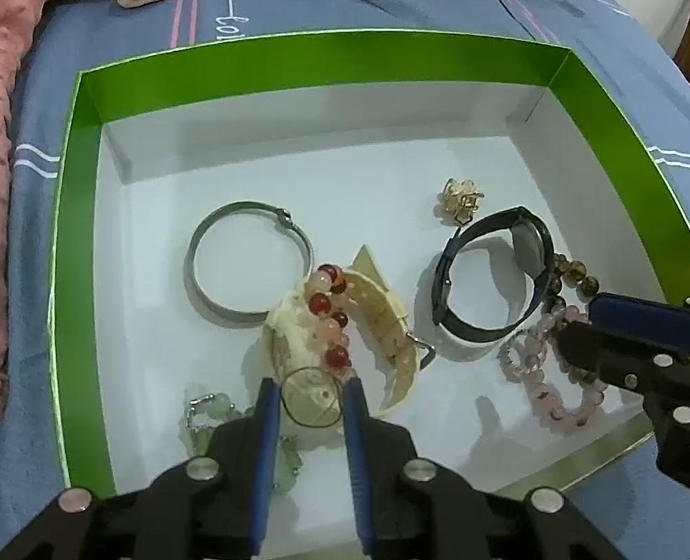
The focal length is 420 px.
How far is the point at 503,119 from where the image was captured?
25.3cm

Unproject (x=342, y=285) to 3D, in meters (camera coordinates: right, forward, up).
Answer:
(-0.001, 0.173, -0.002)

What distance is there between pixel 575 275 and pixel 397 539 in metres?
0.196

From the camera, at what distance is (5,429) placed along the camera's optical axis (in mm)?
139

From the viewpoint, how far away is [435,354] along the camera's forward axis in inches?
7.45

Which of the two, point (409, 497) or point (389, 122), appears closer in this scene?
point (409, 497)

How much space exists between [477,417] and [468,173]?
0.453ft

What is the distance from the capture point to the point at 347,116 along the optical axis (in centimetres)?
22.0

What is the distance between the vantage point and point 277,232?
20.2cm

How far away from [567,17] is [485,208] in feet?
1.181

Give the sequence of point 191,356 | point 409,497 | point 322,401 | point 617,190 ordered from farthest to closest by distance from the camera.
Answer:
point 617,190 → point 191,356 → point 322,401 → point 409,497

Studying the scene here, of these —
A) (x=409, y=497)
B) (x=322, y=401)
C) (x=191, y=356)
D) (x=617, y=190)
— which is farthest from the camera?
(x=617, y=190)

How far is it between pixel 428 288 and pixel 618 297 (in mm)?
92

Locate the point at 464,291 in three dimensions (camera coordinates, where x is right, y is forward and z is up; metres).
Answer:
(0.060, 0.204, -0.006)

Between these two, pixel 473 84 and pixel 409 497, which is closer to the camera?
pixel 409 497

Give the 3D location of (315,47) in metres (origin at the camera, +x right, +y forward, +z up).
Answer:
(-0.012, 0.173, 0.108)

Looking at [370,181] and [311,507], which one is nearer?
[311,507]

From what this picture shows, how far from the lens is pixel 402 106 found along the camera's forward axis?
0.225 metres

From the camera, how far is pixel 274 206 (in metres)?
0.207

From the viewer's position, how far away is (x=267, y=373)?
0.174 meters

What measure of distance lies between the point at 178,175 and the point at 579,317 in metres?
0.224

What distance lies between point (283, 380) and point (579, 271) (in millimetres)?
173

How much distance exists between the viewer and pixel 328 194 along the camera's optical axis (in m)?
0.215
